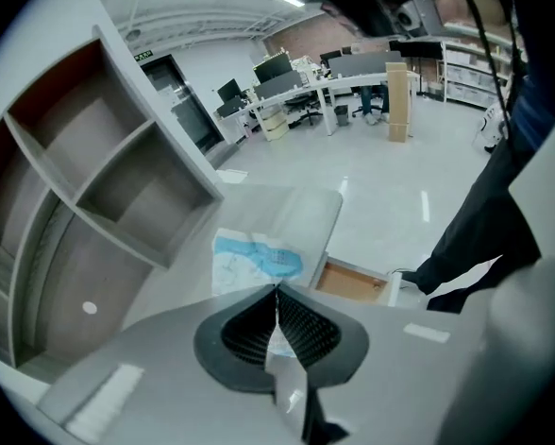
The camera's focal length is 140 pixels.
Along the camera's viewing axis, pixel (253, 186) is 360 mm out.
Measured in 3D, the distance from pixel (361, 207) to pixel (174, 178) is 1173 mm.
The depth of pixel (205, 89) is 2138 mm.
The depth at pixel (361, 207) is 1012 mm.
